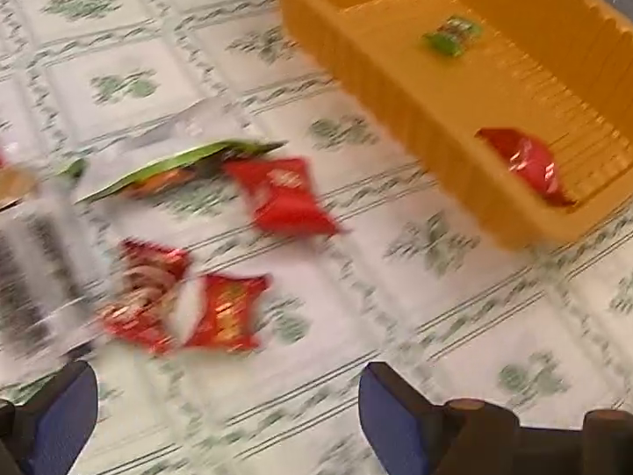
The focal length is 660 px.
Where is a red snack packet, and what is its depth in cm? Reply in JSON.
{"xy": [277, 188], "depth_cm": 31.0}
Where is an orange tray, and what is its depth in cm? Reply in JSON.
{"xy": [555, 65], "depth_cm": 42.7}
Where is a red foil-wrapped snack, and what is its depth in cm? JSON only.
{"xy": [136, 315], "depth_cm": 28.0}
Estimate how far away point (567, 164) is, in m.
0.379
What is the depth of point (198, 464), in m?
0.256
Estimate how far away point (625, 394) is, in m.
0.281
